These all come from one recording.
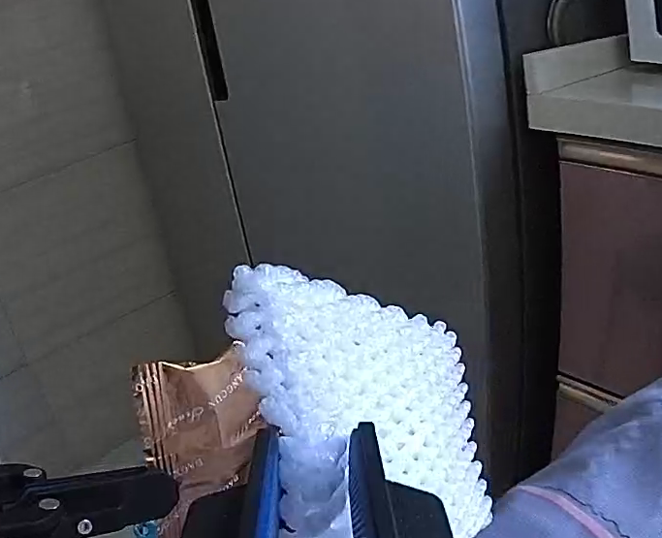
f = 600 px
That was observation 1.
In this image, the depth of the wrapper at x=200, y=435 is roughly 20 cm.
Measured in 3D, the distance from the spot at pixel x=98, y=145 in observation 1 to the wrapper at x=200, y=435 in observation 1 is 121 cm.
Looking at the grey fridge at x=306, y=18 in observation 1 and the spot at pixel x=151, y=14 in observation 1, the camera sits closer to the grey fridge at x=306, y=18 in observation 1.
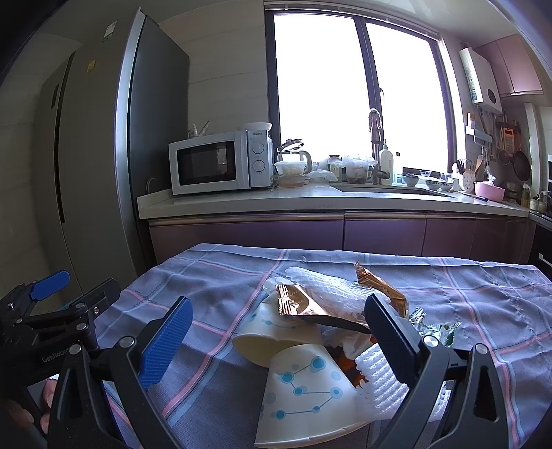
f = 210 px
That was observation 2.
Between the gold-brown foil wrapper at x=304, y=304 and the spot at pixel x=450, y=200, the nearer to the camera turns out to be the gold-brown foil wrapper at x=304, y=304.
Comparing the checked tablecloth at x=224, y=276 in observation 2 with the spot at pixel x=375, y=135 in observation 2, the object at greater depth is the spot at pixel x=375, y=135 in observation 2.
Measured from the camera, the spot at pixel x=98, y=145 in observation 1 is 126 cm away.
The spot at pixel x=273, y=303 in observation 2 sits 22 cm from the camera.
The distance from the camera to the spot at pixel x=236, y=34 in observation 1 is 83 cm.
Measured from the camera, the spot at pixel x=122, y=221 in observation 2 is 60 cm away.
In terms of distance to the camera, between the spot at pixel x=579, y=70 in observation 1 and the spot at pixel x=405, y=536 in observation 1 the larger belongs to the spot at pixel x=579, y=70 in observation 1.
